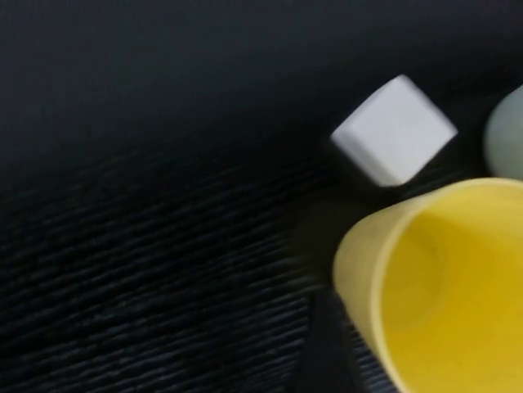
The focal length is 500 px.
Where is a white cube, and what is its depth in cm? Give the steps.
Position in the image: (395, 133)
Opposite edges: (363, 103), (425, 165)
Apparent size = √((425 − 363)² + (165 − 103)²) = 88 px
Physical size ≈ 4.0 cm
Depth = focal length × physical size ÷ apparent size = 500 × 4.0 ÷ 88 = 22.7 cm
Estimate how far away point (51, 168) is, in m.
0.240
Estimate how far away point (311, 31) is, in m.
0.262
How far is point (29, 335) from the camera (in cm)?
23.1
